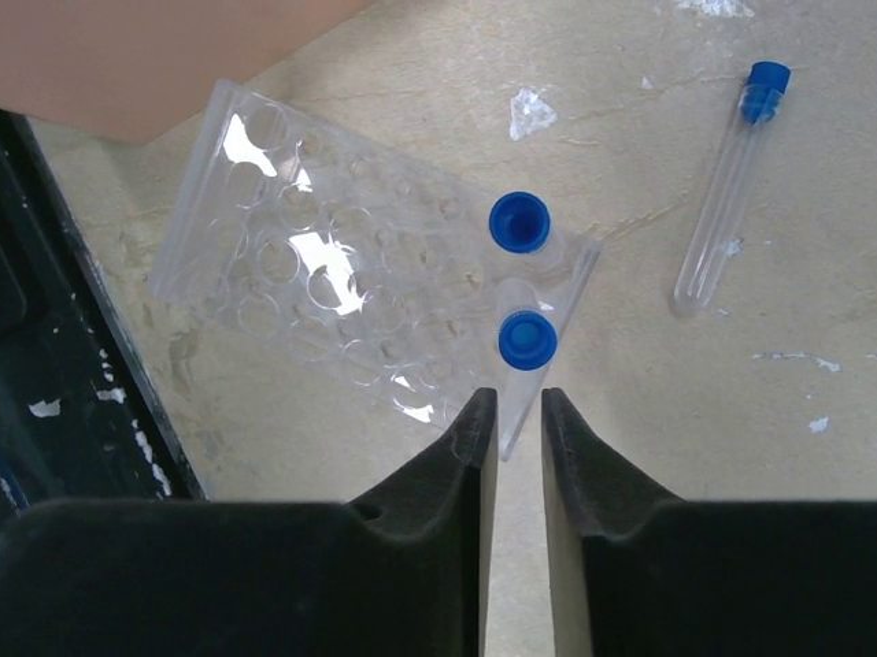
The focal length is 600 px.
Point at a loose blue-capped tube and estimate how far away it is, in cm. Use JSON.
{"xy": [720, 221], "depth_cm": 20.8}
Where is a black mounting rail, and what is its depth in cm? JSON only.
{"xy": [17, 344], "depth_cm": 23.6}
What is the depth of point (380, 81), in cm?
21.5
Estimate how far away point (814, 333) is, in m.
0.210
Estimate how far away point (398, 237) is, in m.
0.220
